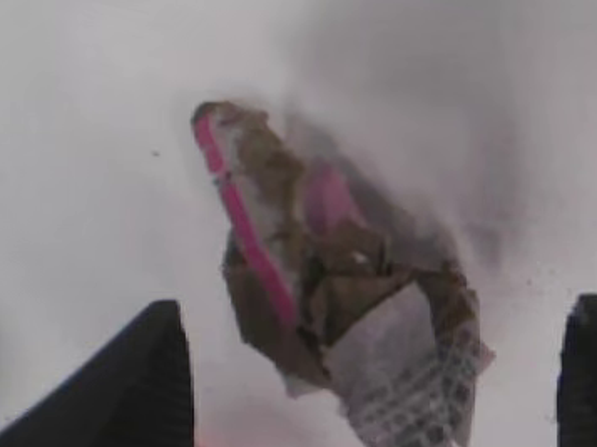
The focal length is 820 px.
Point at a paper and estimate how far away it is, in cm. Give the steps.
Pixel: (343, 300)
Edges: (194, 115), (470, 433)
Size in pixels = sqrt((470 - 194)^2 + (433 - 115)^2) = 421 px
Physical size: about 6.3 cm
Depth = focal length * physical size / size in pixels = 820 * 6.3 / 421 = 12.3 cm
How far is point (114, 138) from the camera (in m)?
0.132
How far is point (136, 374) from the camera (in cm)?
9.4
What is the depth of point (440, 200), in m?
0.138
